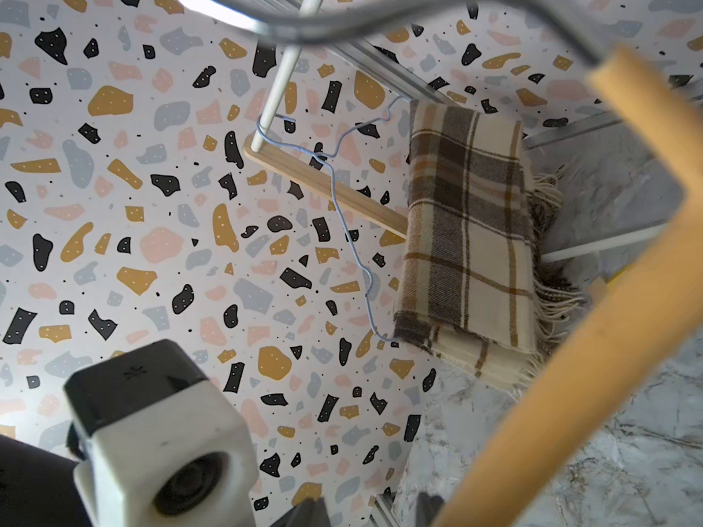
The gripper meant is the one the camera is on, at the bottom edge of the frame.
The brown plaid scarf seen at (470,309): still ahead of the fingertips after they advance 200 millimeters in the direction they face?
Yep

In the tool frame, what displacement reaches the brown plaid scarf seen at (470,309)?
Right 115 millimeters / down 136 millimeters / forward 349 millimeters

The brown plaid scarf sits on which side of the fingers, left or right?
Right

